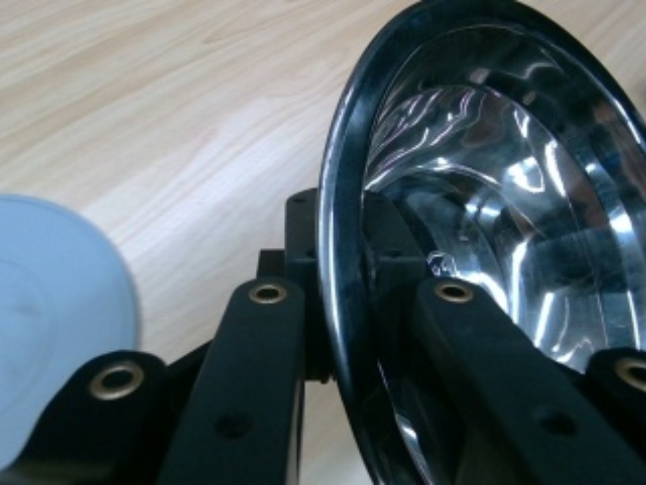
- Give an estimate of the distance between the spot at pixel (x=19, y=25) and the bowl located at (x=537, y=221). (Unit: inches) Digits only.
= 13.2
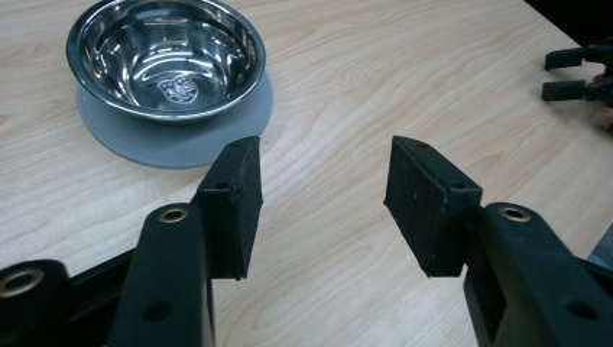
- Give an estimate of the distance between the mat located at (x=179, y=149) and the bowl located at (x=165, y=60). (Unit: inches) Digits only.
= 3.6
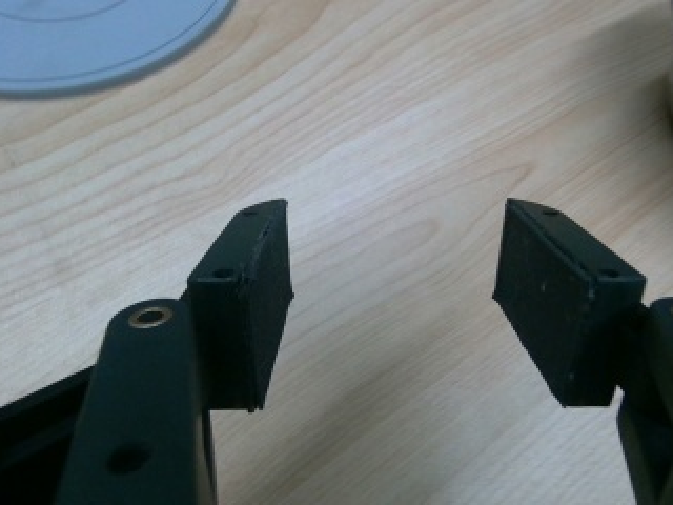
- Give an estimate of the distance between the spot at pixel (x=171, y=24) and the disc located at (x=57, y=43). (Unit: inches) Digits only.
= 1.8
